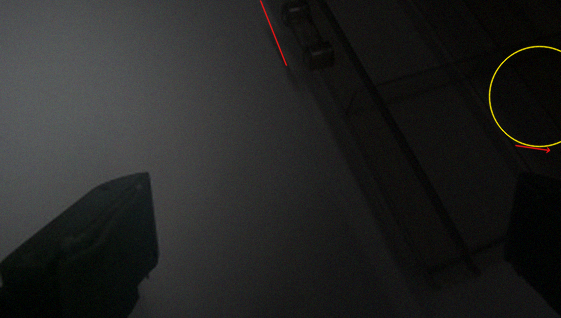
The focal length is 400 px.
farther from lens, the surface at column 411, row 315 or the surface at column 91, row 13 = The surface at column 91, row 13
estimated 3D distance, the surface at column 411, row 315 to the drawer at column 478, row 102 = 0.105m
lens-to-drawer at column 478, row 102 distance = 0.184m
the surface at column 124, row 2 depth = 0.190m
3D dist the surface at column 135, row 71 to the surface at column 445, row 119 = 0.140m
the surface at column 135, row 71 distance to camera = 0.174m
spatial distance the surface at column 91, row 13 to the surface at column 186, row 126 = 0.074m
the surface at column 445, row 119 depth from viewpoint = 0.178m
